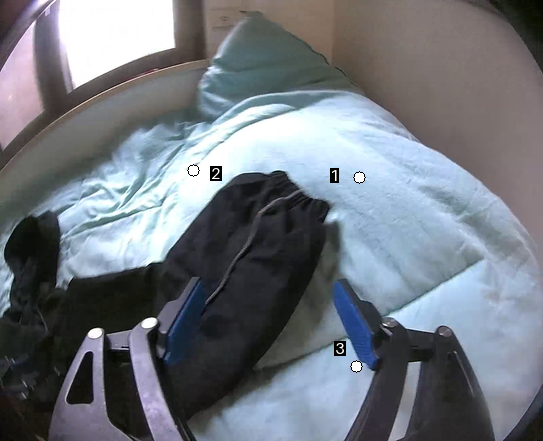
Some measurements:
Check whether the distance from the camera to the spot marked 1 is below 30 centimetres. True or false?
true
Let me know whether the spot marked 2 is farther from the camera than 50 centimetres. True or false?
false
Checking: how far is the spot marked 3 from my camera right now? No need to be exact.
about 11 centimetres
